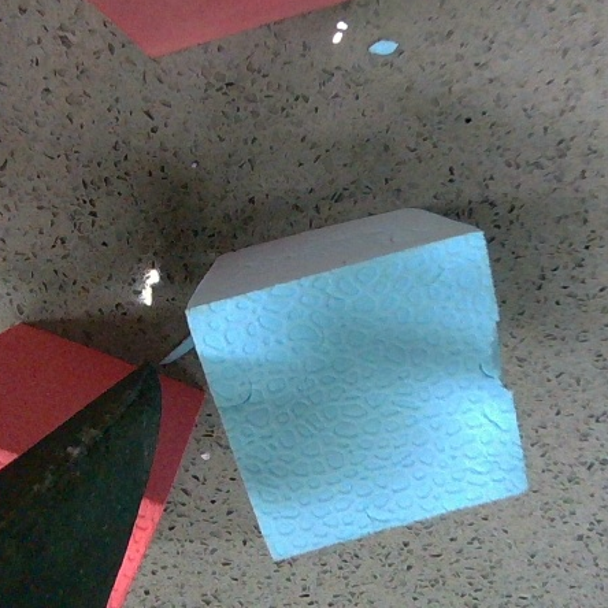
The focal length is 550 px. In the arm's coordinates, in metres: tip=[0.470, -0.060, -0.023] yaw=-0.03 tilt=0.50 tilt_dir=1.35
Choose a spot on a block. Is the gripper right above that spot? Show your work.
Block: at (345, 337)
Spot straight below the gripper: (387, 383)
Gap right in the image ≈ -0.008 m
Gap up in the image ≈ 0.010 m
Image right, in the arm's axes = (cos(yaw), sin(yaw)) = (cos(-0.03), sin(-0.03)) = (1.000, -0.030)
Image up, in the arm's axes = (-sin(yaw), cos(yaw)) = (0.030, 1.000)
Move = gap right × image right + gap up × image up = -0.008 × (1.000, -0.030) + 0.010 × (0.030, 1.000) = (-0.008, 0.010) m
Goal = tip + move = (0.470, -0.060) + (-0.008, 0.010) = (0.462, -0.050) m
Distance to move = √((-0.008)² + 0.010²) = 0.013 m
Lined up (within 0.02 m)? 0.013 < 0.02, so yes
